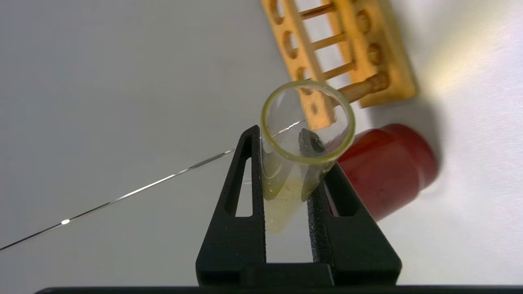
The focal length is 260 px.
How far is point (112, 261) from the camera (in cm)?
37.9
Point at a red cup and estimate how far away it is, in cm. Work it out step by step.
Pixel: (387, 162)
Edge pixels: (368, 130), (412, 200)
Size in the image = sqrt((412 - 368)**2 + (200 - 130)**2) = 83 px
Real size ~ 7.1 cm
Depth = focal length * real size / size in the image = 260 * 7.1 / 83 = 22.2 cm
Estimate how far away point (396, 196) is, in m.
0.218
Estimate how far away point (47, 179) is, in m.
0.358
